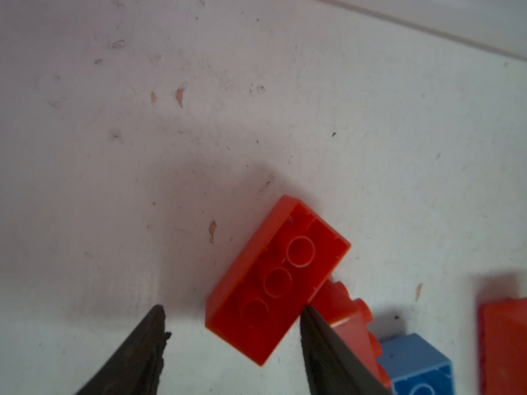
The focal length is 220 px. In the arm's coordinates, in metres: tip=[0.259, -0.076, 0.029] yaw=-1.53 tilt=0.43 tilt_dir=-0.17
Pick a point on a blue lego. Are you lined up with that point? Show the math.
Blue lego: at (418, 368)
Going straight down, the gripper lands at: (230, 317)
Gap right in the picture ≈ 0.092 m
Gap up in the picture ≈ -0.030 m
Picture right, in the arm's axes = (cos(yaw), sin(yaw)) = (cos(-1.53), sin(-1.53)) = (0.041, -0.999)
Picture up, in the arm's axes = (-sin(yaw), cos(yaw)) = (0.999, 0.041)
Move = gap right * picture right + gap up * picture up = 0.092 * (0.041, -0.999) + (-0.030) * (0.999, 0.041) = (-0.026, -0.093) m
Target = tip + move = (0.259, -0.076) + (-0.026, -0.093) = (0.233, -0.169) m
Distance to move = sqrt((-0.026)^2 + (-0.093)^2) = 0.097 m
Lined up (within 0.02 m)? 0.097 >= 0.02, so no
